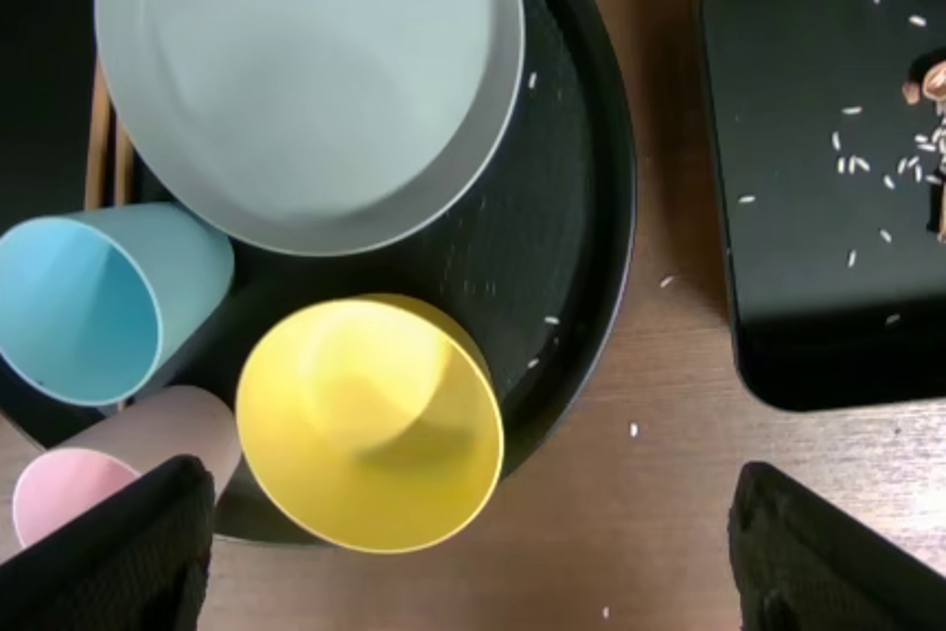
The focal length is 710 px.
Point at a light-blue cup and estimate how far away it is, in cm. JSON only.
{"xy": [106, 281], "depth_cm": 32.9}
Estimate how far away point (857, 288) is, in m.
0.301
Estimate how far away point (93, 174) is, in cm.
34.3
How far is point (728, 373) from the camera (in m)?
0.323
